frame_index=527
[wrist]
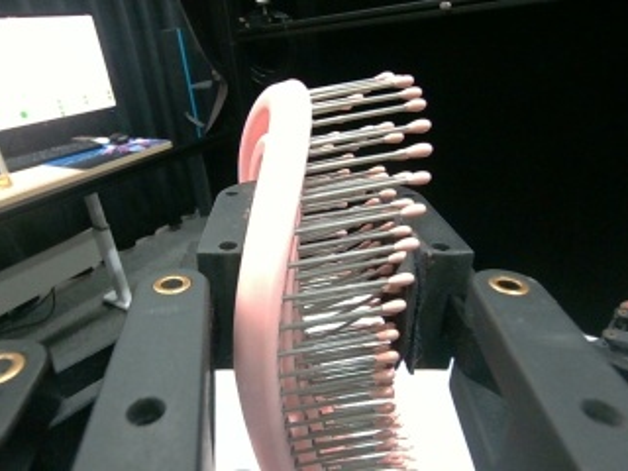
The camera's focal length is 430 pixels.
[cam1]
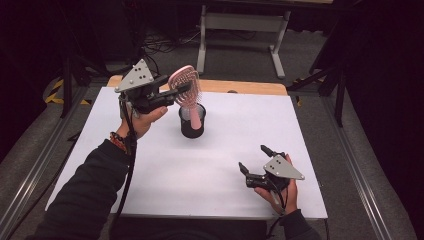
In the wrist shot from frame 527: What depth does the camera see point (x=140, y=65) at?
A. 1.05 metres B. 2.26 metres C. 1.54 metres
B. 2.26 metres
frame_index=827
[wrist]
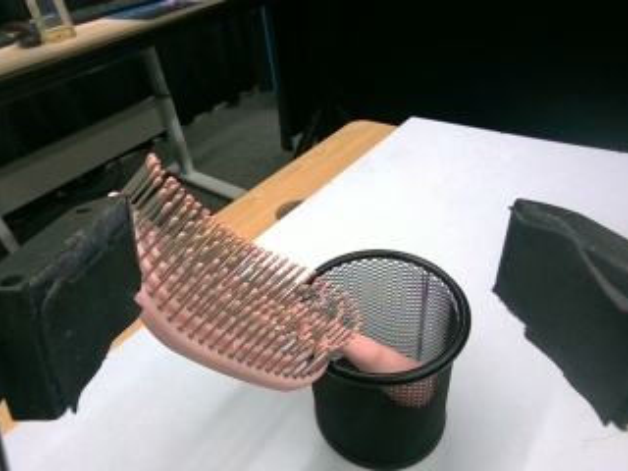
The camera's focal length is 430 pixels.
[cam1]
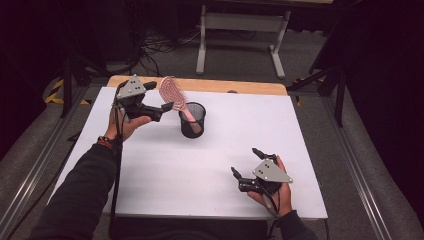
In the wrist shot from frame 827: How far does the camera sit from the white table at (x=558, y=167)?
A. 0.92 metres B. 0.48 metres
B. 0.48 metres
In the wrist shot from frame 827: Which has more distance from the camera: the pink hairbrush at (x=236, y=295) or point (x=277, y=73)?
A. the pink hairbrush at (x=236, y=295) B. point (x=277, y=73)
B. point (x=277, y=73)
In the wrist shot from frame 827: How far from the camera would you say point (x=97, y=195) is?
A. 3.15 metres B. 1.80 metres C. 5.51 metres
B. 1.80 metres
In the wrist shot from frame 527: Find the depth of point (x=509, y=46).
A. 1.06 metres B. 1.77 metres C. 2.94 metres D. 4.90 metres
A. 1.06 metres
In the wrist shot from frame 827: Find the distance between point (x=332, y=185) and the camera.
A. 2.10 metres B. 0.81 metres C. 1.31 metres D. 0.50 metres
D. 0.50 metres
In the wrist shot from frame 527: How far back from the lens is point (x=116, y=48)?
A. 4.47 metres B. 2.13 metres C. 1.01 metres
B. 2.13 metres
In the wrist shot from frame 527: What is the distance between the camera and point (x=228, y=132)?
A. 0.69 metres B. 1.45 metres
B. 1.45 metres
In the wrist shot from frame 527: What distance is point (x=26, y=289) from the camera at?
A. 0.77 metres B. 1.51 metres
B. 1.51 metres
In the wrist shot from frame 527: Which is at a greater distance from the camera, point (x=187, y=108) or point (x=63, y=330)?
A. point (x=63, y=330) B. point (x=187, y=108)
B. point (x=187, y=108)
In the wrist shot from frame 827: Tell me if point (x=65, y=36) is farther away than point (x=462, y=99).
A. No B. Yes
A. No
